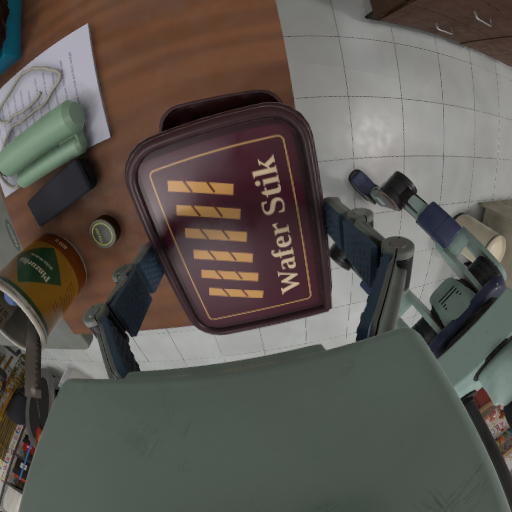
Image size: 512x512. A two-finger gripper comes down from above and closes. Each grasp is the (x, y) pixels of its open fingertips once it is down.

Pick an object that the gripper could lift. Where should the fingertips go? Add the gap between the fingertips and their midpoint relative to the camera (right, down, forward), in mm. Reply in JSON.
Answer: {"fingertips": [[52, 175], [74, 208]], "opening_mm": 76, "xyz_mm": [-327, -109, 324]}

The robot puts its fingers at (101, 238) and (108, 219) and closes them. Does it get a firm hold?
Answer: No

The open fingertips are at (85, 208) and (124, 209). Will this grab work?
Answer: No

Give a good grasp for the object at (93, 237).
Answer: [[93, 213], [121, 246]]

